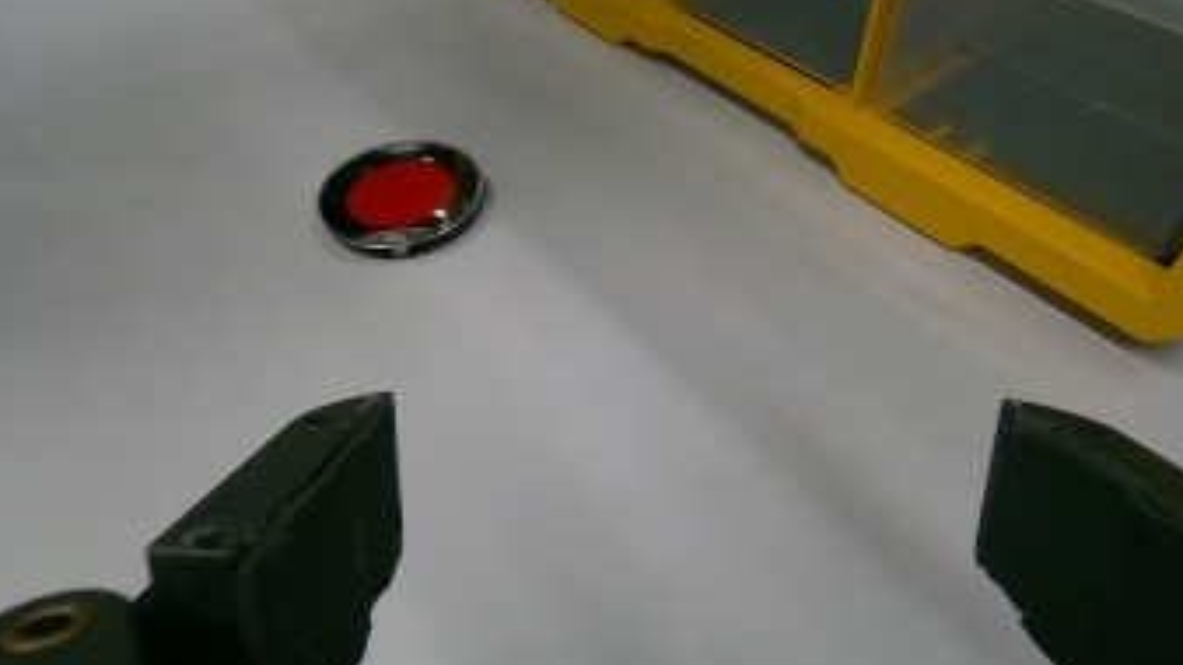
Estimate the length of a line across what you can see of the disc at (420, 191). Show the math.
Real size ≈ 5.8 cm
Opposite edges: (337, 233), (474, 164)
Apparent size = √((474 − 337)² + (233 − 164)²) = 153 px
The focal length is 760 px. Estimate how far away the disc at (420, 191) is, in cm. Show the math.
Distance from the camera = focal length × real size ÷ apparent size = 760 × 5.8 ÷ 153 = 28.8 cm
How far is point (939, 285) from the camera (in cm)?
25.9
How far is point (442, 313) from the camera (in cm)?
26.0
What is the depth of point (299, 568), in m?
0.07
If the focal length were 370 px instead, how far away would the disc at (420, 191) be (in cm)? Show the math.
Distance from the camera = focal length × real size ÷ apparent size = 370 × 5.8 ÷ 153 = 14.0 cm
